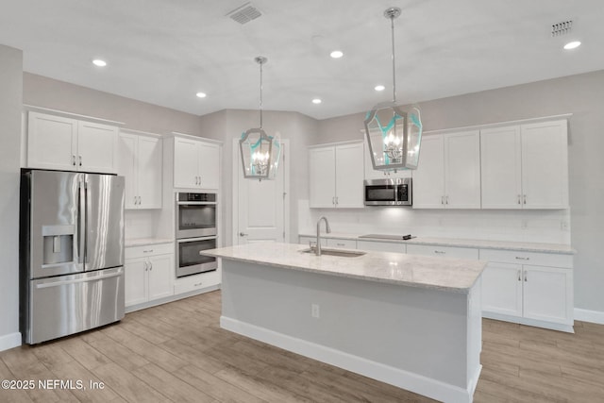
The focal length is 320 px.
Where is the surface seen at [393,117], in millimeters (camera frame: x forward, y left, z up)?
(2098, -595, 549)

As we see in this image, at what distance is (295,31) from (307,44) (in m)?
0.27

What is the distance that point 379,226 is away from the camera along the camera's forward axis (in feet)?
17.4

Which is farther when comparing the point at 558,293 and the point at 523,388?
the point at 558,293

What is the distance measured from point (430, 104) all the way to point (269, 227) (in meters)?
3.17

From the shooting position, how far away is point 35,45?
316cm

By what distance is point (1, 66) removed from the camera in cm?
312

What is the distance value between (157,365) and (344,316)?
5.60ft

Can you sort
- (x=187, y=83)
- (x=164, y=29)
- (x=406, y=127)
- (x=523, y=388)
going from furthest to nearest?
(x=187, y=83) → (x=164, y=29) → (x=523, y=388) → (x=406, y=127)

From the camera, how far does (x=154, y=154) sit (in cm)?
481

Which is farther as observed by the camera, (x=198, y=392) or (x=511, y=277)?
(x=511, y=277)

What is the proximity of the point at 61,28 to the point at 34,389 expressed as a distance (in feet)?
9.89

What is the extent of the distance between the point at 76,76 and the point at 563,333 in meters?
6.35

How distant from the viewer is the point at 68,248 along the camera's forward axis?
3.43m

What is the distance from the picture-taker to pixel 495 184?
13.5 feet

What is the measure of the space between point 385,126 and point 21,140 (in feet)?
11.9

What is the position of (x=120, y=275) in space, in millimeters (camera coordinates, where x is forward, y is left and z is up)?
(3838, 2171, -880)

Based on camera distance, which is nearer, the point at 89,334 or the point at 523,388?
the point at 523,388

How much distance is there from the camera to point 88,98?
431cm

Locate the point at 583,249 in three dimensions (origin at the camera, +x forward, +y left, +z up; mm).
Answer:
(3857, -3383, -578)

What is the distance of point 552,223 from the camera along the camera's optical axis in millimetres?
4023

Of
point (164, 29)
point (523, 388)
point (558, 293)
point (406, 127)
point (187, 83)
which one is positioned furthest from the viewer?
point (187, 83)

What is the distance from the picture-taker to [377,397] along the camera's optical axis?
2.32m
